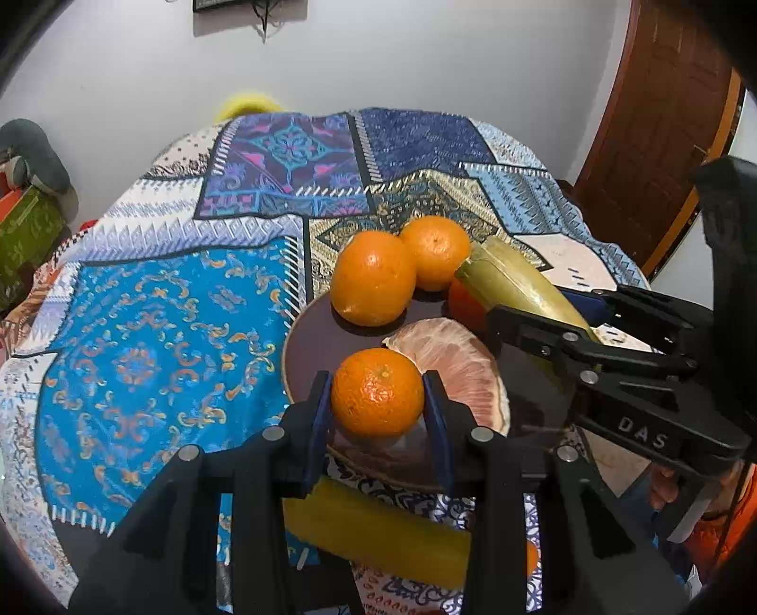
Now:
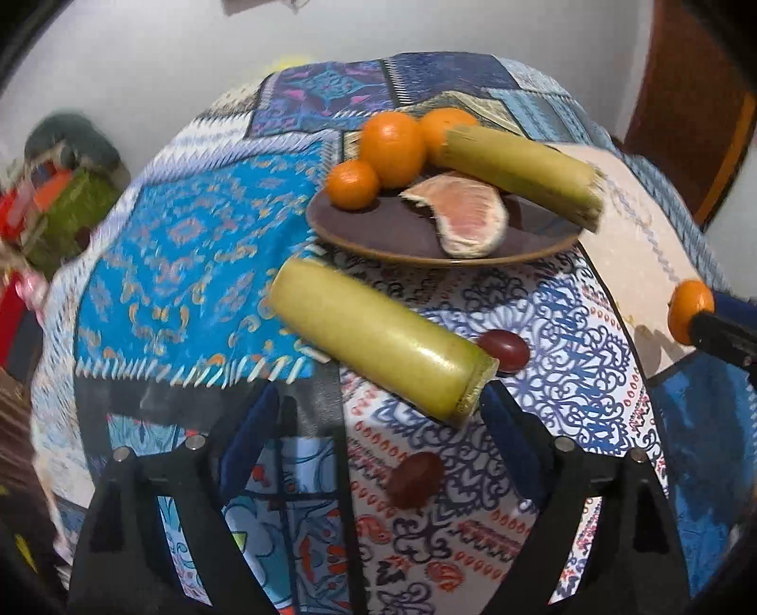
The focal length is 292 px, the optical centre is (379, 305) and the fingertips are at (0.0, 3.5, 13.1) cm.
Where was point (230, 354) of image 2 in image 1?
[226, 536]
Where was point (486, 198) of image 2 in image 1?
[489, 381]
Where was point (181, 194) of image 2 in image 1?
[125, 293]
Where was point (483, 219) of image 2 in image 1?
[489, 418]
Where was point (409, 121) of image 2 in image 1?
[395, 246]
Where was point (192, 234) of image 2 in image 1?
[144, 373]
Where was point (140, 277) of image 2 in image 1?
[96, 428]
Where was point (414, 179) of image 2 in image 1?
[400, 315]
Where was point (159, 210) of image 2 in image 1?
[101, 317]
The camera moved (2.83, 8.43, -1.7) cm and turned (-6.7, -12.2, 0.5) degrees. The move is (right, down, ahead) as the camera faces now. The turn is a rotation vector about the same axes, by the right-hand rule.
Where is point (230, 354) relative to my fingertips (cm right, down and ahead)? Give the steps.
In image 1: (226, 536)
Lens distortion: too large to triangulate
Depth ≈ 14.8 cm
Right of the camera ≈ -8.4 cm
Down from the camera ≈ 2.8 cm
From the fingertips = (right, down, depth) − fingertips = (-8.4, 2.8, 14.8) − (0.0, 3.5, 13.1) = (-8.4, -0.7, 1.7) cm
If I closed now, would that point be between the fingertips? no
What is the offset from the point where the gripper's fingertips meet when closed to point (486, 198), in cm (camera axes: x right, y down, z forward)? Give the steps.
In image 1: (489, 381)
Lens distortion: too large to triangulate
Depth ≈ 14.8 cm
Right of the camera ≈ 6.0 cm
Down from the camera ≈ -6.0 cm
From the fingertips = (right, down, depth) − fingertips = (6.0, -6.0, 14.8) − (0.0, 3.5, 13.1) = (6.0, -9.5, 1.7) cm
If I closed now, would that point be between the fingertips? no
